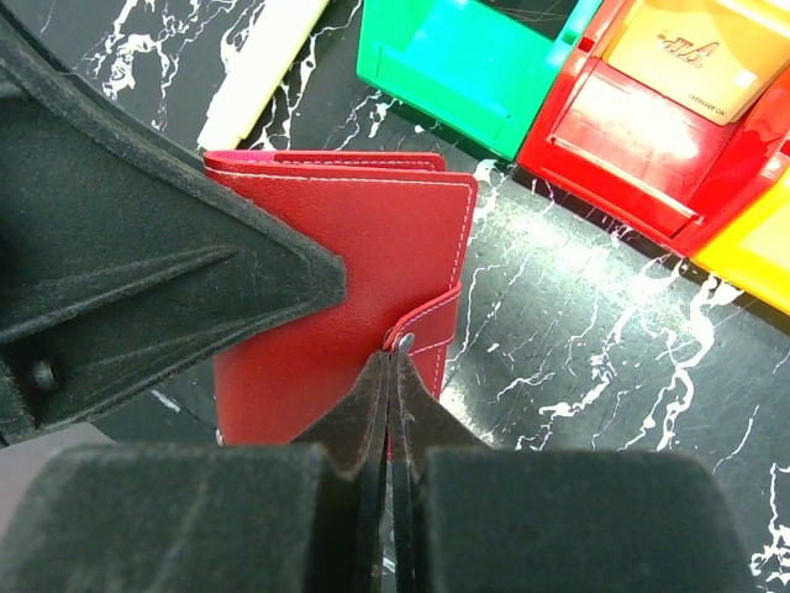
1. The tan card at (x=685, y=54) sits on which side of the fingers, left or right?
right
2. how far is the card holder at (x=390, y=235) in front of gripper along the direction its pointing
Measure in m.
around 0.024 m
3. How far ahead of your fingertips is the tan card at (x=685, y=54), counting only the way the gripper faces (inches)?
around 8.8 in
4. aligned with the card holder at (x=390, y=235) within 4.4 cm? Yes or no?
yes
